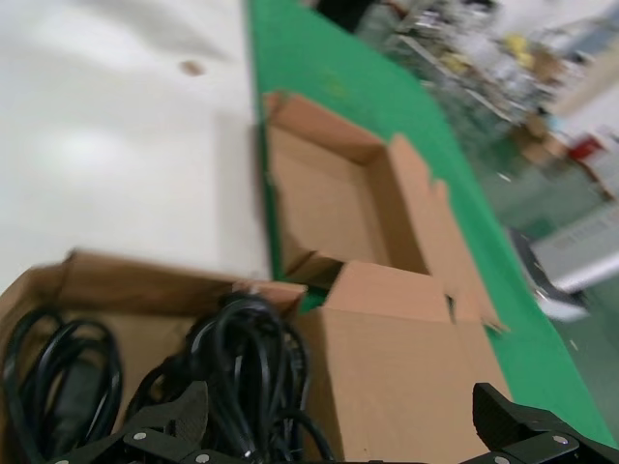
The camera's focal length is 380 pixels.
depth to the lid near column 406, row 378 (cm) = 33
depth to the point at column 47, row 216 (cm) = 29
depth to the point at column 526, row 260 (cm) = 221
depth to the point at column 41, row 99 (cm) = 34
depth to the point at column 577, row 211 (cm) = 481
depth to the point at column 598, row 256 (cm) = 208
